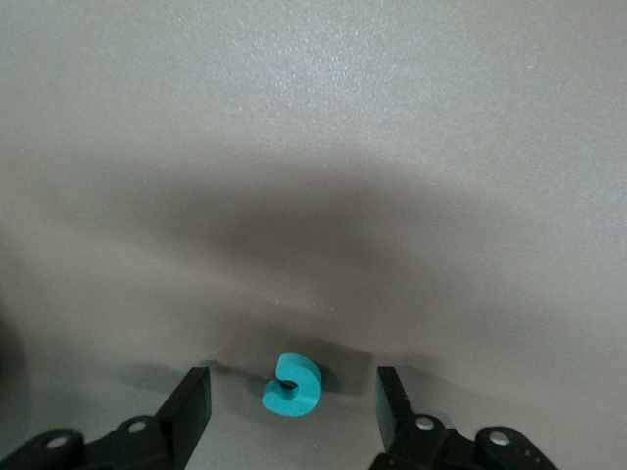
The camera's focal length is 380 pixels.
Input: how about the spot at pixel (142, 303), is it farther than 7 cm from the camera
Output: Yes.
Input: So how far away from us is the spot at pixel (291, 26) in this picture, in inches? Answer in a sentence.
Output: In this image, the depth of the spot at pixel (291, 26) is roughly 4.8 in.
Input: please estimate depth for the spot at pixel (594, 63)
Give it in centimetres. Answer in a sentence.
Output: In this image, the depth of the spot at pixel (594, 63) is roughly 12.4 cm.
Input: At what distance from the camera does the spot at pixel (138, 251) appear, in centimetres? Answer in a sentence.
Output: The estimated depth of the spot at pixel (138, 251) from the camera is 14.3 cm.
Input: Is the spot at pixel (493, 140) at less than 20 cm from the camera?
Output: Yes.
